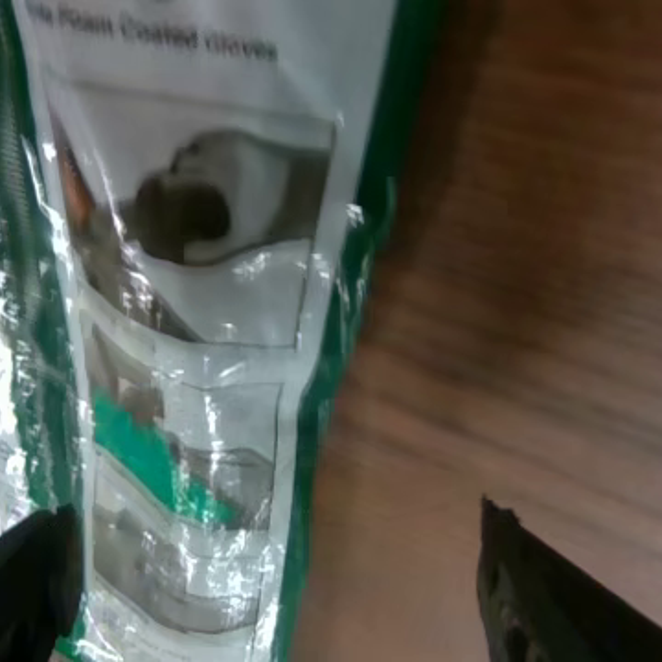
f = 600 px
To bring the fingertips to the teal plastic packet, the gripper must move 2 cm left, 6 cm up and 3 cm forward.
